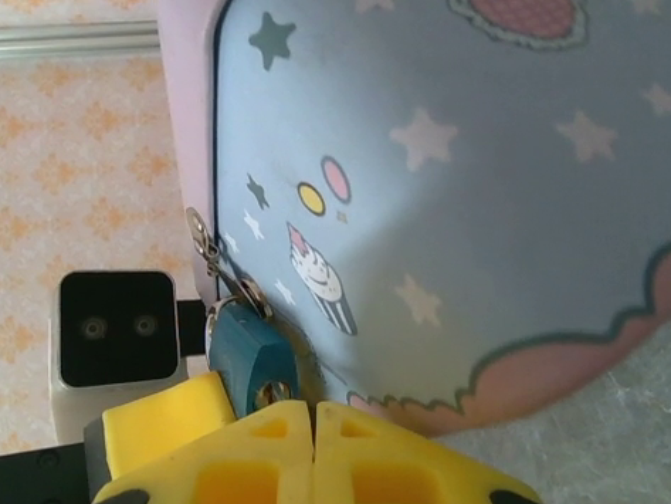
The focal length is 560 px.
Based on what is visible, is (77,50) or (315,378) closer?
(315,378)

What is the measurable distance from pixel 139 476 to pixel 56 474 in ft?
0.388

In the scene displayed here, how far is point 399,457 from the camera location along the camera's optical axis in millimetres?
74

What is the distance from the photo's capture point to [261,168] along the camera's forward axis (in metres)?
0.092

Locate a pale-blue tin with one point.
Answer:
[497,168]

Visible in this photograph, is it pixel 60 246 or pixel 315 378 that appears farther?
pixel 60 246

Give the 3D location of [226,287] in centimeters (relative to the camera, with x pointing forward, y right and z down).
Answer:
(13.6, -2.7, 0.9)

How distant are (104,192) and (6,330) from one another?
0.696ft

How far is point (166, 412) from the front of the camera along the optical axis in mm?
125

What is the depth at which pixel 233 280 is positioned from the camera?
0.129 meters

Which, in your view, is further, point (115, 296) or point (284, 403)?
point (115, 296)

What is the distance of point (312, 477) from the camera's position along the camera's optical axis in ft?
0.225

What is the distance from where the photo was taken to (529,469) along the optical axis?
0.292 metres

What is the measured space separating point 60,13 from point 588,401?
0.773m

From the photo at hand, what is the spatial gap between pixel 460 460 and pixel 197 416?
0.068m

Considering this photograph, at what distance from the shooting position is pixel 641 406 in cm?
20.7

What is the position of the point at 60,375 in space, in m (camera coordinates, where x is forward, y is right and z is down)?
(0.187, -0.093, 0.042)

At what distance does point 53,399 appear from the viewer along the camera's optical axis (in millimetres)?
194
